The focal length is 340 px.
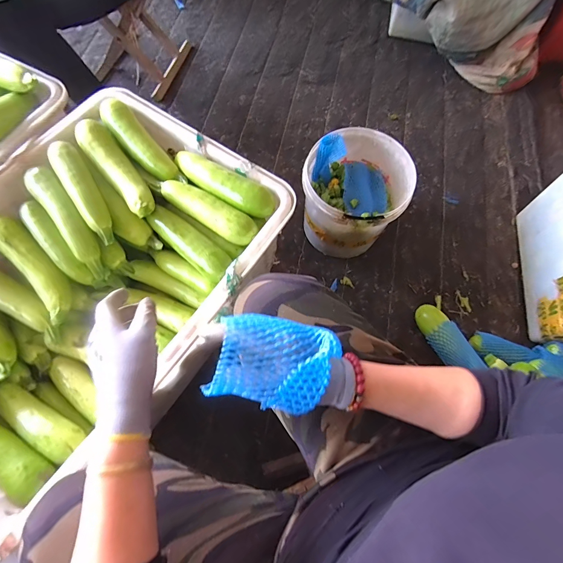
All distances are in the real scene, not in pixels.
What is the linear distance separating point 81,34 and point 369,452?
169.8cm

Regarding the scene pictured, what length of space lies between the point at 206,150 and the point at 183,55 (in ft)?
2.950

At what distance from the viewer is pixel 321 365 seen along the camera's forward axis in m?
0.335

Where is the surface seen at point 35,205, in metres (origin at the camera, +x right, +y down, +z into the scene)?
(-0.457, -0.142, 0.627)

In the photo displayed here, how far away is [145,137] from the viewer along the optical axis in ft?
2.210

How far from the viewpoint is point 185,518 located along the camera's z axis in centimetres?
40.5

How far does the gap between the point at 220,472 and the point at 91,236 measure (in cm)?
58.7

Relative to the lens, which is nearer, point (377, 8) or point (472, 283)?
point (472, 283)

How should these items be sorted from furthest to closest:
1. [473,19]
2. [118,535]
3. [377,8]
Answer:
[377,8] → [473,19] → [118,535]

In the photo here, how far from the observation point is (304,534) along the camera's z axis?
0.382m

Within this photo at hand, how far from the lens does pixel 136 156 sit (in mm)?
660

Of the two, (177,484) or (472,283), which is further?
(472,283)

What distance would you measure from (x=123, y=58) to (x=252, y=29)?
1.690 ft

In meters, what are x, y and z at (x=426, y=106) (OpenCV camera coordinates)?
(0.516, -0.624, 1.203)

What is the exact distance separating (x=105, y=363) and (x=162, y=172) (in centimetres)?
43.1

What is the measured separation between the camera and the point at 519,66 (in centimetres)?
116.6

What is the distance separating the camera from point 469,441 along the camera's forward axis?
0.379 meters

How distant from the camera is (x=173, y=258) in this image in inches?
26.69

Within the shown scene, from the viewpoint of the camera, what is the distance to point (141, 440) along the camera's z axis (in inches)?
13.00

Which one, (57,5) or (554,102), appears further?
(554,102)

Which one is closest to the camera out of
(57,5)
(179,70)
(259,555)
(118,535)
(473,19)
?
(118,535)

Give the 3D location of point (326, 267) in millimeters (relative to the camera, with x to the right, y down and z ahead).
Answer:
(127, -40, 954)

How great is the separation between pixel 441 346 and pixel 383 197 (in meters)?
0.402
